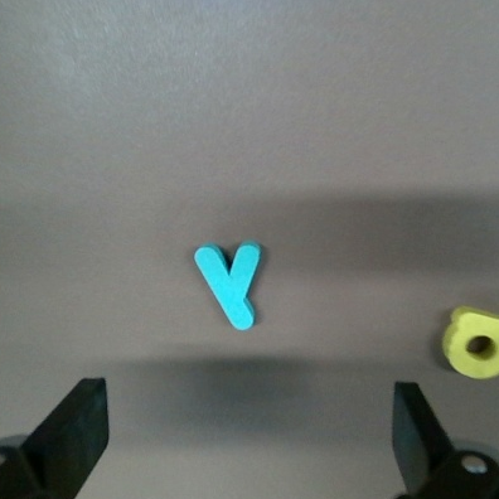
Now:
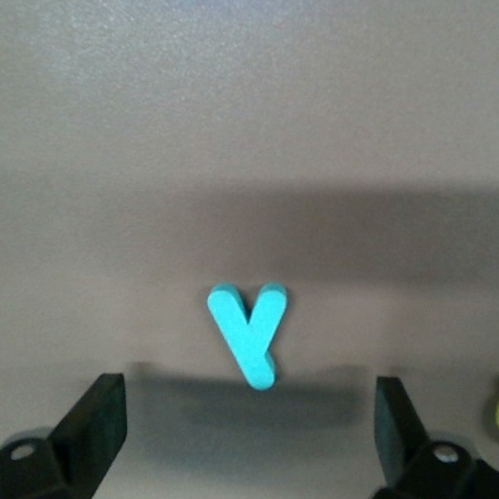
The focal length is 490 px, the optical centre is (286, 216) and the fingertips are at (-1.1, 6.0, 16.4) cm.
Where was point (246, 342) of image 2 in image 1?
[227, 290]
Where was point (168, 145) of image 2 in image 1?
[157, 130]
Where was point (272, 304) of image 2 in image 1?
[249, 256]
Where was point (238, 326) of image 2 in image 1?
[221, 277]
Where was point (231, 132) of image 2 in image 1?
[208, 117]
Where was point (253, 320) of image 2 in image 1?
[233, 271]
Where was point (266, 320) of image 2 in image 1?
[244, 270]
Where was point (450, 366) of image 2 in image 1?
[401, 305]
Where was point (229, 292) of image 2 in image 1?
[212, 249]
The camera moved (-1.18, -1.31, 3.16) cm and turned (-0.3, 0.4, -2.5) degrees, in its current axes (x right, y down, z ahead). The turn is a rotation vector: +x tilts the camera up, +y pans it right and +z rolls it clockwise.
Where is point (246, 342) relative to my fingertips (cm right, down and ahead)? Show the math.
In image 1: (227, 290)
Lens distortion: small
Without the rotation = (227, 290) rotated by (0.3, -0.4, 2.5) degrees = (220, 285)
Disparity in y = 285 - 342 = -57 px
Pixels from centre = 285 - 216 = 69 px
Depth = (focal length · move down - pixels from centre · move ahead) / disparity = (490 · (-1.31) - 69 · 3.16) / (-57) = (-641.9 - 218.04) / (-57) = -859.94 / (-57) = 15.1 cm
Right of the camera = (x - centre x) · depth / focal length = (246 - 286) · 15.1 / 490 = -1.2 cm
Down from the camera = (y - centre y) · depth / focal length = (342 - 216) · 15.1 / 490 = 3.9 cm
From the fingertips = (right, down, depth) - fingertips = (-1.2, 3.9, 15.1) - (-1.1, 6.0, 16.4) = (-0.1, -2.1, -1.3) cm
Between the fingers? no
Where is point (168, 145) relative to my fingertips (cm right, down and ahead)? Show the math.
In image 1: (157, 130)
Lens distortion: small
Without the rotation = (157, 130) rotated by (0.3, -0.4, 2.5) degrees = (157, 122)
Disparity in y = 122 - 145 = -23 px
Pixels from centre = 122 - 216 = -94 px
Depth = (focal length · move down - pixels from centre · move ahead) / disparity = (490 · (-1.31) - (-94) · 3.16) / (-23) = (-641.9 - (-297.04)) / (-23) = -344.86 / (-23) = 15.0 cm
Right of the camera = (x - centre x) · depth / focal length = (168 - 286) · 15.0 / 490 = -3.6 cm
Down from the camera = (y - centre y) · depth / focal length = (145 - 216) · 15.0 / 490 = -2.2 cm
From the fingertips = (right, down, depth) - fingertips = (-3.6, -2.2, 15.0) - (-1.1, 6.0, 16.4) = (-2.5, -8.2, -1.4) cm
Between the fingers? no
